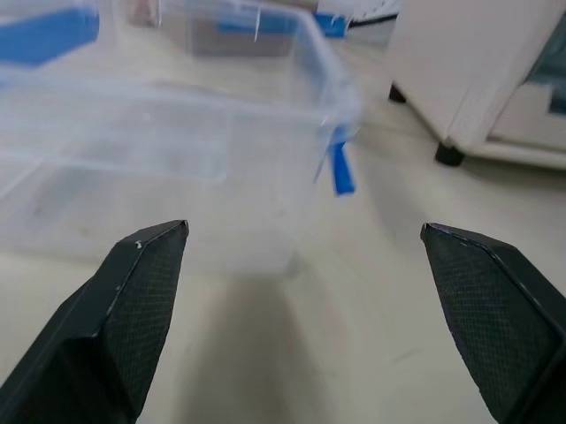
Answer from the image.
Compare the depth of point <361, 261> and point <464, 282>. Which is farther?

point <361, 261>

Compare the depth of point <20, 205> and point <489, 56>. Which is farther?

point <489, 56>

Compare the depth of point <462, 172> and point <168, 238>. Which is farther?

point <462, 172>

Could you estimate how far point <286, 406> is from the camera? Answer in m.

0.094 metres

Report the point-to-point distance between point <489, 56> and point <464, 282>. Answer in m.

0.157 metres

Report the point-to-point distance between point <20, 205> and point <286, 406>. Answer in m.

0.128 metres

